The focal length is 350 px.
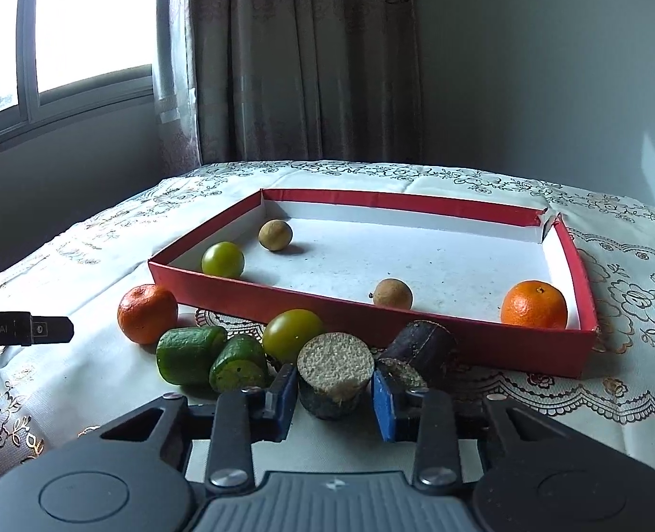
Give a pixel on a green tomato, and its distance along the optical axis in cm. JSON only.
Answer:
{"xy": [222, 259], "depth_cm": 26.6}

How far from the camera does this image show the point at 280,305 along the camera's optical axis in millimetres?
217

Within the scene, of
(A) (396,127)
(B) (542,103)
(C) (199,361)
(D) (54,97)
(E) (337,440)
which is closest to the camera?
(E) (337,440)

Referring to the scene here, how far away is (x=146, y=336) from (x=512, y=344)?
0.223m

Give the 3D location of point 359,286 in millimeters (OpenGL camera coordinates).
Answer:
(24, -15, -267)

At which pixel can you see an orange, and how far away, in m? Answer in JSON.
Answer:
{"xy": [534, 305], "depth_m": 0.179}

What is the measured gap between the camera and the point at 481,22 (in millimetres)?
910

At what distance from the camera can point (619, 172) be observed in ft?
2.461

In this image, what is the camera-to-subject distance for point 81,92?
680 mm

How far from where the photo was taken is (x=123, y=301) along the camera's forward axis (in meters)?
0.215

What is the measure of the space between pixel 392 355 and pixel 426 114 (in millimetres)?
1267

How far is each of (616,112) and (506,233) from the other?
0.855 metres

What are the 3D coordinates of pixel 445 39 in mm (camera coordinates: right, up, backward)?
(412, 815, -1036)

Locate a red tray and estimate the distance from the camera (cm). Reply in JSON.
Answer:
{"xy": [480, 341], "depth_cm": 17.5}

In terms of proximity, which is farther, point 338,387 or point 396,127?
point 396,127

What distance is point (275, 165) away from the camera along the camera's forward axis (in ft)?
2.223

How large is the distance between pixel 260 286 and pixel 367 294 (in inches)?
3.23

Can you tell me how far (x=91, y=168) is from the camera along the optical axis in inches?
29.91

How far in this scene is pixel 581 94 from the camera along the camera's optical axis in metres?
0.762

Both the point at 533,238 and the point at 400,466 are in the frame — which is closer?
the point at 400,466
